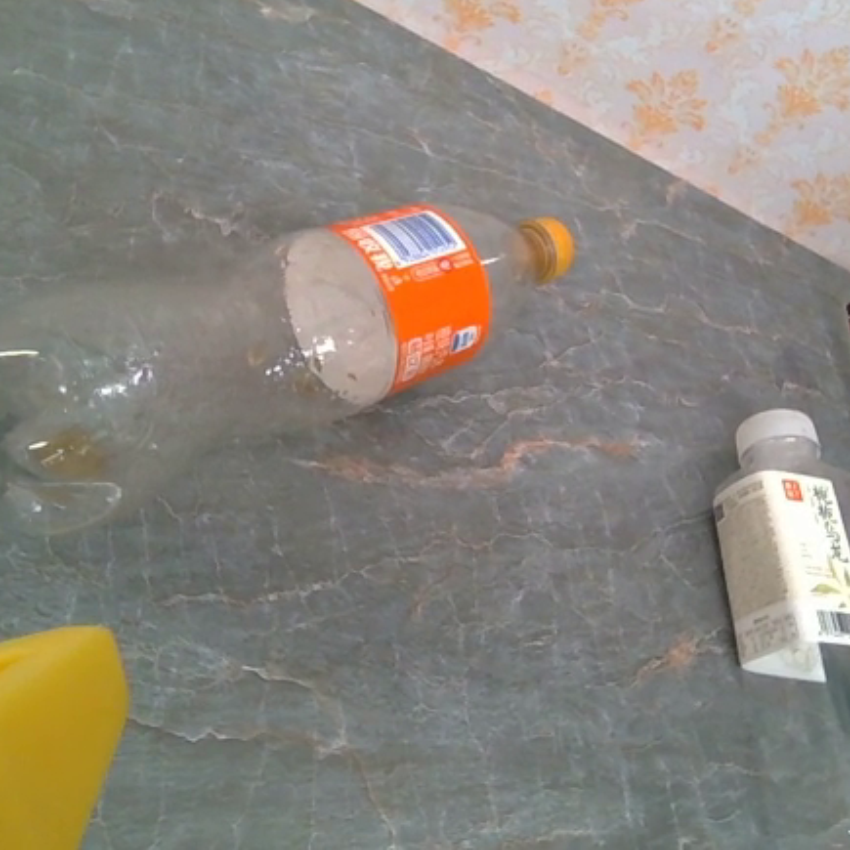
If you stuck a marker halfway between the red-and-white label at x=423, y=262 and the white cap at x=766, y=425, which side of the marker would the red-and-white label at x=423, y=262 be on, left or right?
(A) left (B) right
A
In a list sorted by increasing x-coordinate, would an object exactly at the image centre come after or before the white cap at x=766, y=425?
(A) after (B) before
B
